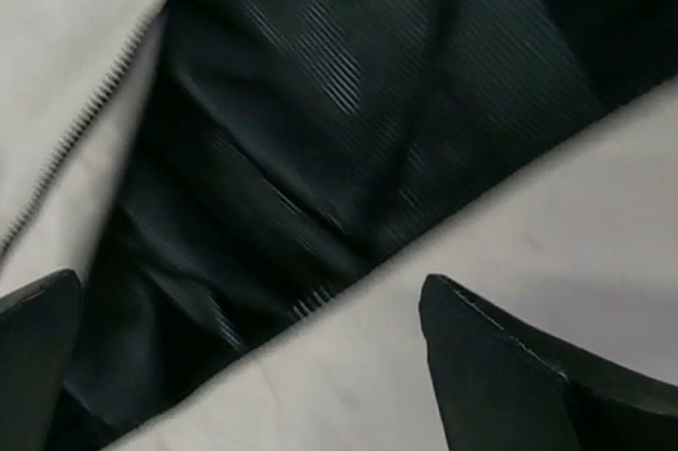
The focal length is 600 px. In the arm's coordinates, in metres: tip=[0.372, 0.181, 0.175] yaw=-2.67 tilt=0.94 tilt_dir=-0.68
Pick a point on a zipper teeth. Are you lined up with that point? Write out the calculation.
Zipper teeth: pixel (103, 93)
Going straight down, the gripper lands at: (388, 246)
Offset right in the image ≈ -0.137 m
Offset up in the image ≈ 0.071 m
Image right, in the arm's axes = (cos(yaw), sin(yaw)) = (cos(-2.67), sin(-2.67)) = (-0.891, -0.454)
Image up, in the arm's axes = (-sin(yaw), cos(yaw)) = (0.454, -0.891)
Move = offset right * image right + offset up * image up = -0.137 * (-0.891, -0.454) + 0.071 * (0.454, -0.891) = (0.154, -0.001) m
Target = tip + move = (0.372, 0.181) + (0.154, -0.001) = (0.526, 0.180) m
Distance to move = sqrt(0.154^2 + (-0.001)^2) = 0.154 m
Lined up (within 0.02 m)? 0.154 >= 0.02, so no
